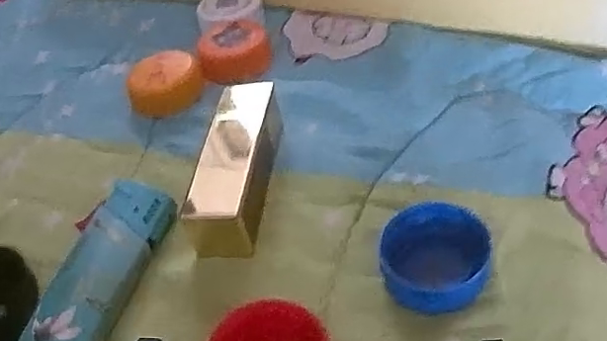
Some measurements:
**Question:** Taking depth into account, what's the distance between the gold bar box at (224, 205) and the blue cap at (433, 245)? Answer in a sentence.
**Answer:** The gold bar box at (224, 205) and the blue cap at (433, 245) are 0.059 meters apart.

**Question:** open gripper how much for the blue cap at (433, 245)? Answer in a sentence.
**Answer:** The physical width of the blue cap at (433, 245) comes out to 0.030 meters.

**Question:** Say the depth of the blue cap at (433, 245). Answer in a sentence.
**Answer:** The range from the camera to the blue cap at (433, 245) is 0.169 meters.

